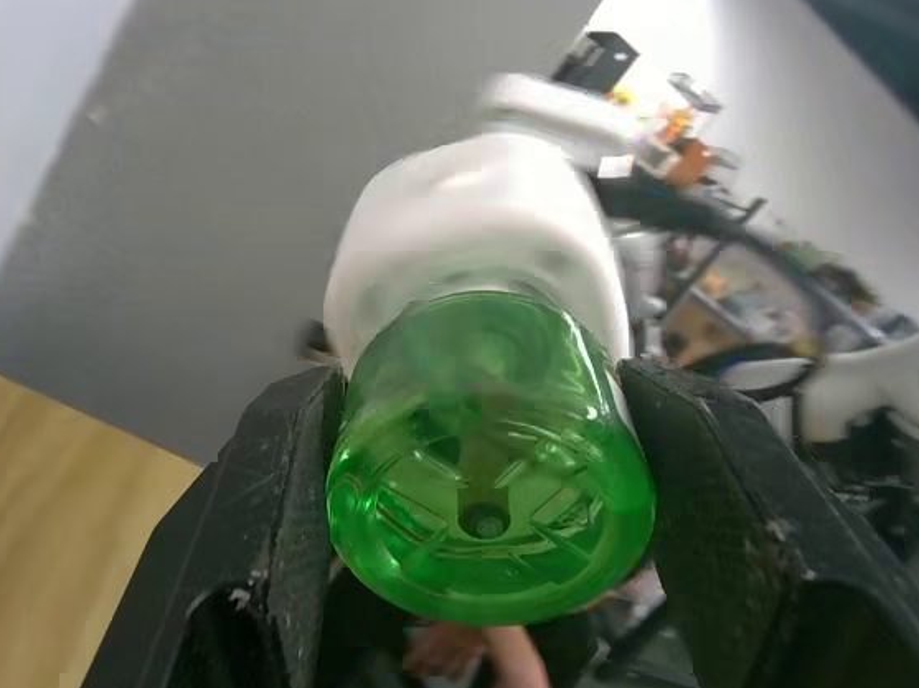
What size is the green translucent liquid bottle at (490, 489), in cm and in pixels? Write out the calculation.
Actual size ≈ 4.7 cm
Edges: (490, 292), (490, 622)
Size in pixels = 622 - 292 = 330 px
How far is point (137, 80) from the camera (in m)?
0.626
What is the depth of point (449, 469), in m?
0.082
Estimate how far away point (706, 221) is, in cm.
15.9
